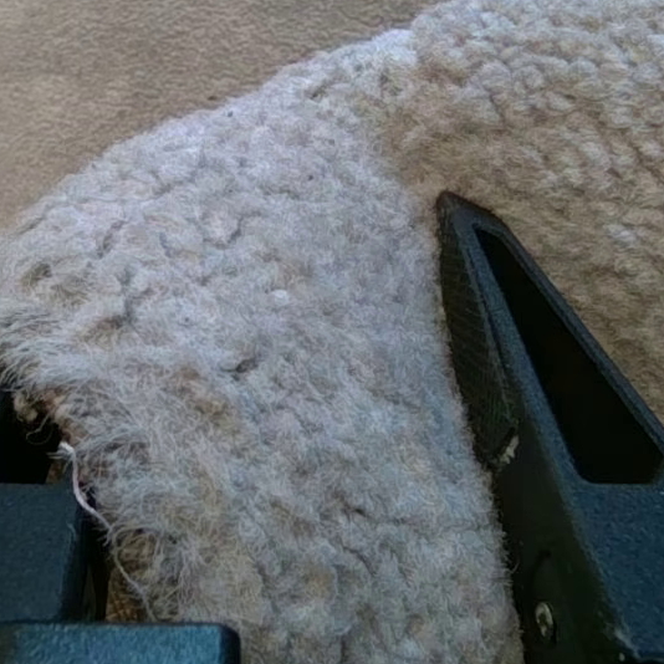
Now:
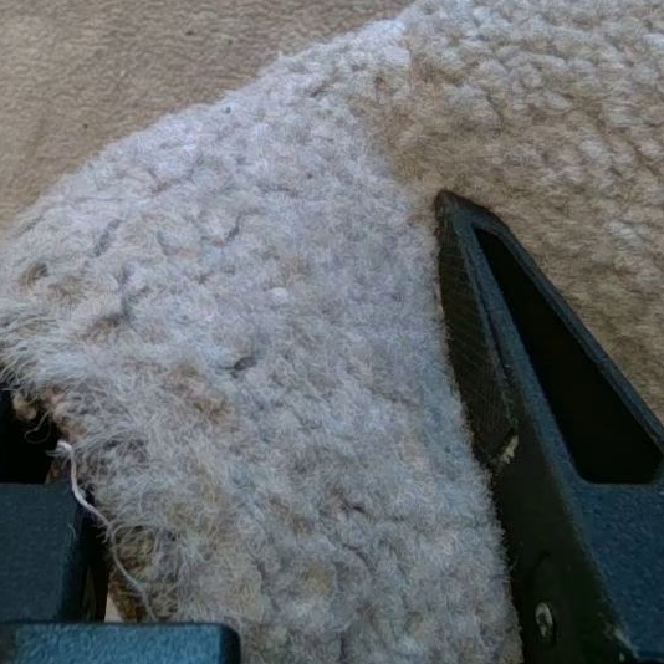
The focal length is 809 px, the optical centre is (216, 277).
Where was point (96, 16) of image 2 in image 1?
[120, 78]
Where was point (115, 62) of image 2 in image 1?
[137, 123]
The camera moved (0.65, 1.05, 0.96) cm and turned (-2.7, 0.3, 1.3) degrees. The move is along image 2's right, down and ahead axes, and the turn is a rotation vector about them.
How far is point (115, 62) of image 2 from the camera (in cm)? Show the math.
Match in image 1: (137, 123)
Lens distortion: small
Without the rotation = (137, 123) rotated by (2.7, -0.3, -1.3) degrees = (128, 85)
Parallax in y = 85 - 62 = 23 px
Pixels from centre = 85 - 277 = -192 px
Depth = (focal length * move down - pixels from centre * move ahead) / parallax = (809 * 1.05 - (-192) * 0.96) / 23 = (849.45 - (-184.32)) / 23 = 1033.77 / 23 = 44.9 cm
